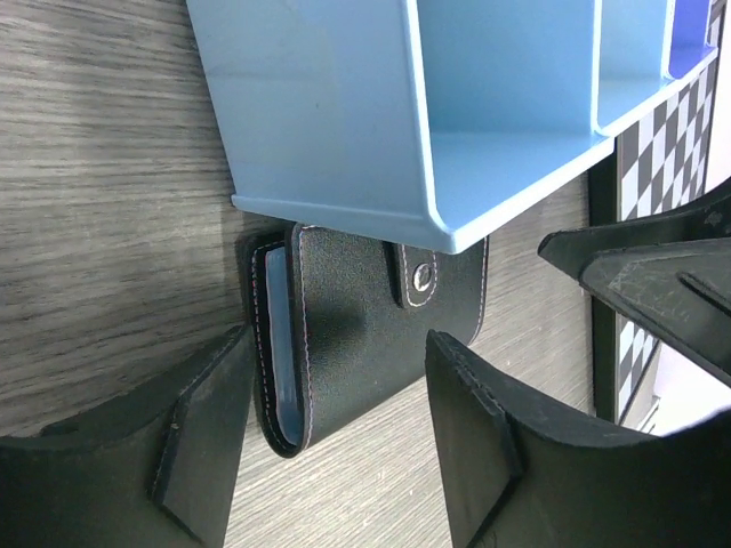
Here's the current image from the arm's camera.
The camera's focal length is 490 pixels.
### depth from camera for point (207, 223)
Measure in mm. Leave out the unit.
134

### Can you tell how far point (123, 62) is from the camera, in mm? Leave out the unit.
110

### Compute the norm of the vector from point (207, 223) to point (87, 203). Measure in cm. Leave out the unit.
3.2

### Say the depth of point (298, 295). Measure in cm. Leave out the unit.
14.0

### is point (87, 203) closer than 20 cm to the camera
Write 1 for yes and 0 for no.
1

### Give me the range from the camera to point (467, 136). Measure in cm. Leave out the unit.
15.2

